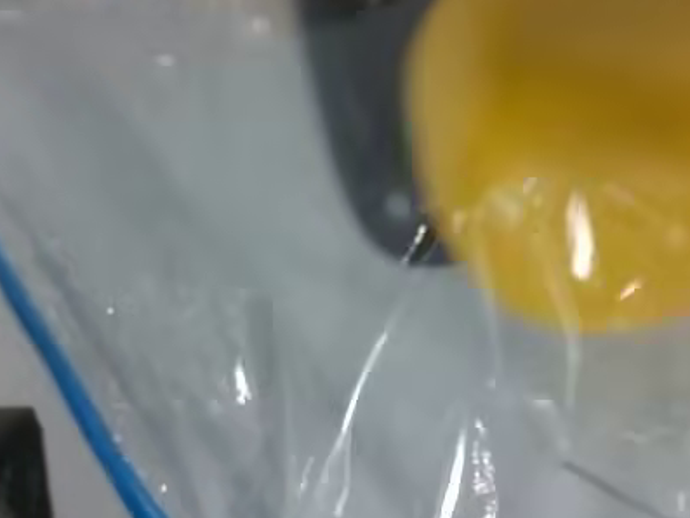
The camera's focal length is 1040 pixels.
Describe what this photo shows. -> A blurry close-up of clear, shiny plastic with a blue strip along its edge, with a rounded yellow object and a dark grey object at the upper right and a black shape at the lower left.
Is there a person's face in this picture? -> No, there is no face in the picture.
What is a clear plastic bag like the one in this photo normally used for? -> Holding and storing things
Estimate depth: the bag at (x=292, y=360). (in centimetres) -> 31.6 centimeters.
